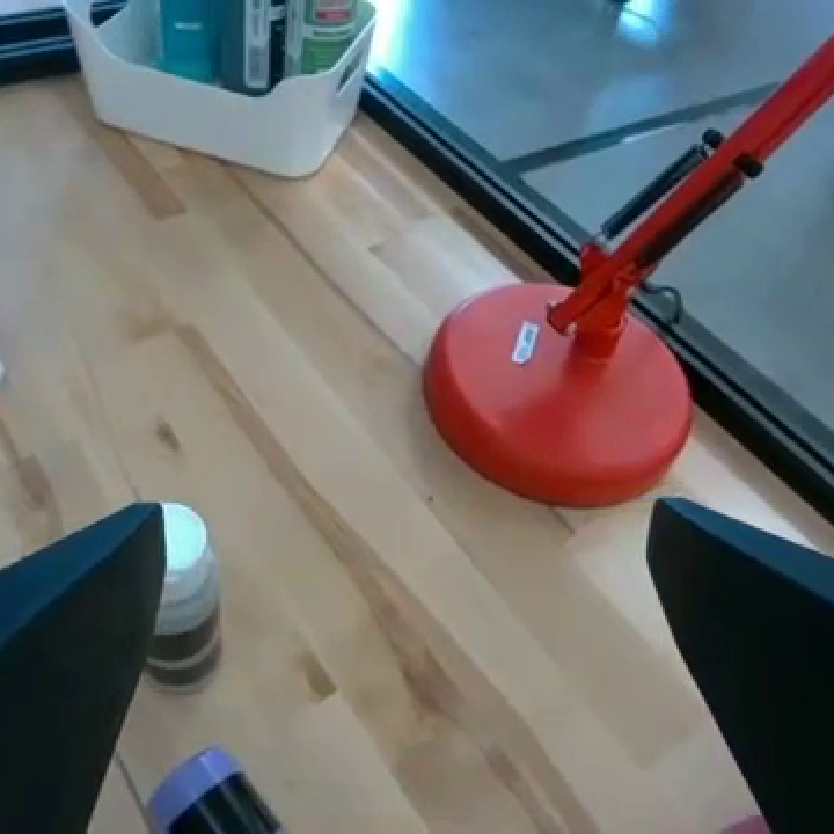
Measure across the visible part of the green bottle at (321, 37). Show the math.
Actual span ≈ 4.6 cm
Endpoints: (288, 37), (353, 37)
Apparent span = 353 − 288 = 65 px
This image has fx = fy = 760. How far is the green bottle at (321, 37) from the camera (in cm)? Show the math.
Distance from the camera = focal length × actual span / apparent span = 760 × 4.6 / 65 = 53.8 cm
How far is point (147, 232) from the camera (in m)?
0.486
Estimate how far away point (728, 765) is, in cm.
31.0
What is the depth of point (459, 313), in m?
0.430
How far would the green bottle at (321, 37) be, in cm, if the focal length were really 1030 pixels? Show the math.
Distance from the camera = focal length × actual span / apparent span = 1030 × 4.6 / 65 = 72.9 cm
